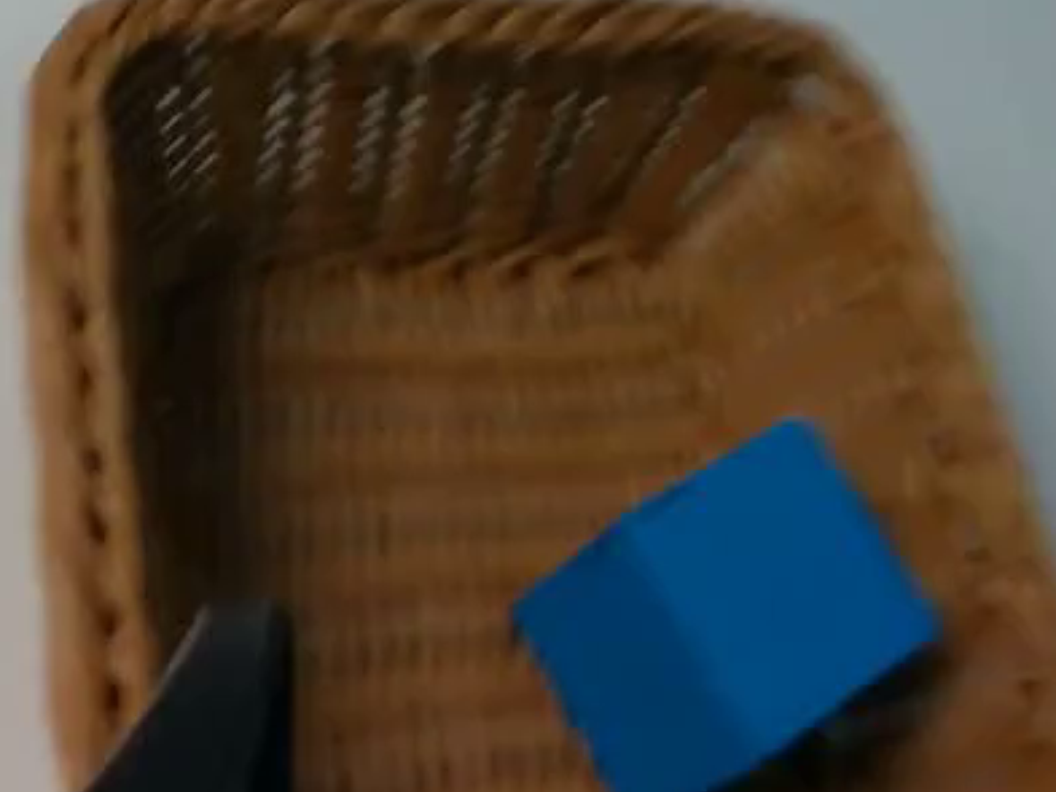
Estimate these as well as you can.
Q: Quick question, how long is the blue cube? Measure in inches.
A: 2.9 in.
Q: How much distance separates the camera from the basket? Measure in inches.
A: 13.5 in.
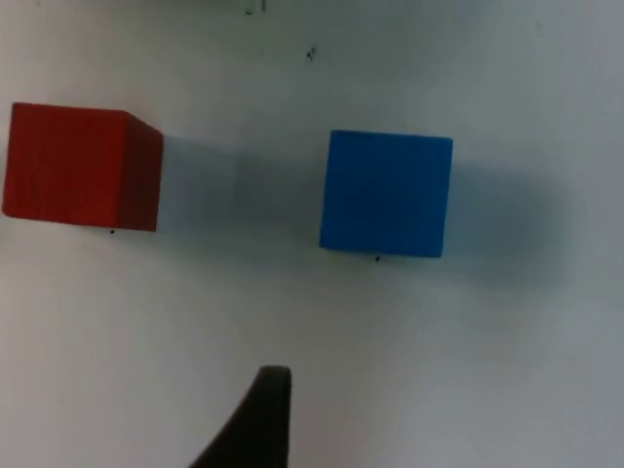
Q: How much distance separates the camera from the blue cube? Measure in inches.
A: 9.5 in.
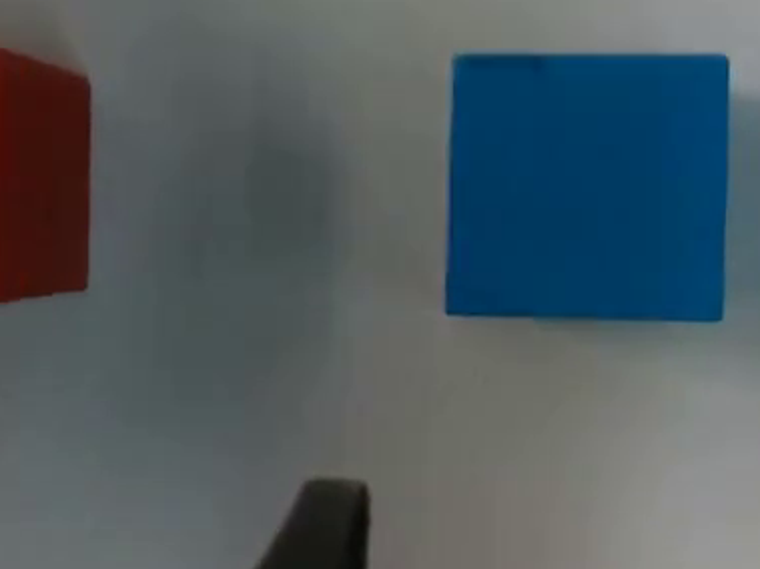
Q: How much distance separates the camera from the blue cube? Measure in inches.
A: 8.7 in.
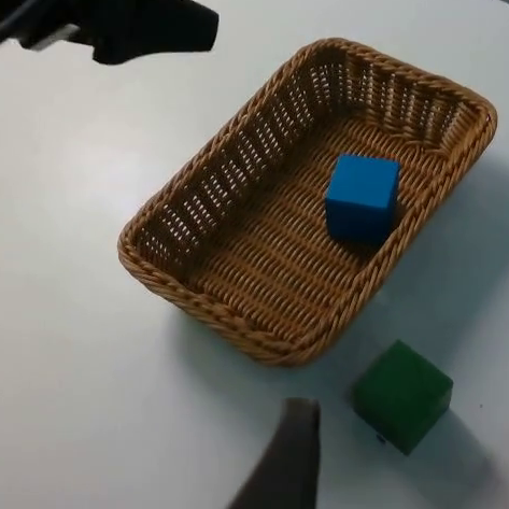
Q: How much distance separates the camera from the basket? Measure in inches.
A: 17.9 in.
